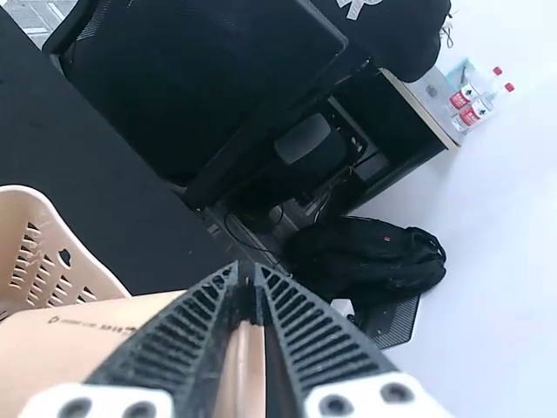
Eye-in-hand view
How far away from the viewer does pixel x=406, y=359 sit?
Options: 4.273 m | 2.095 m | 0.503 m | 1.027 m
1.027 m

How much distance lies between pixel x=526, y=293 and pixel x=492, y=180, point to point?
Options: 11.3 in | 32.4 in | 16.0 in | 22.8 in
16.0 in

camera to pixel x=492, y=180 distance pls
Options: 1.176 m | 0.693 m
1.176 m

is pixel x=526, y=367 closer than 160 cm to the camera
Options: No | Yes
Yes

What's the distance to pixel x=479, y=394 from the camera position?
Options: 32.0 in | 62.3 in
32.0 in

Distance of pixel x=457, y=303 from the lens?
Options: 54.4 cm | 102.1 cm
102.1 cm

